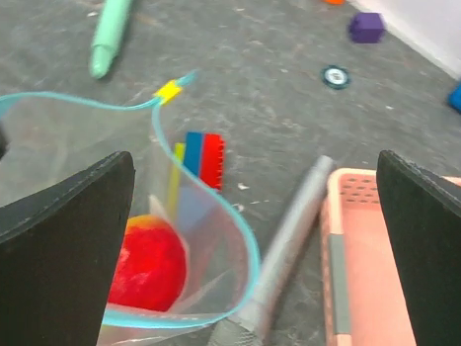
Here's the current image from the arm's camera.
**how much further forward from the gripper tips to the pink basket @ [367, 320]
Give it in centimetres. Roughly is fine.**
2

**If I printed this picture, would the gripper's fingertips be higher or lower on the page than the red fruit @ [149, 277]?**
higher

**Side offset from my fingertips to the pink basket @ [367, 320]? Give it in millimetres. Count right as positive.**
108

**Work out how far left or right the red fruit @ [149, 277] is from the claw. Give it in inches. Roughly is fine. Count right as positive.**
-3

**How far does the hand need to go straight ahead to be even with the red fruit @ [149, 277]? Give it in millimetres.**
12

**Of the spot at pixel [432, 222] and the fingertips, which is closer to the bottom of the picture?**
the spot at pixel [432, 222]

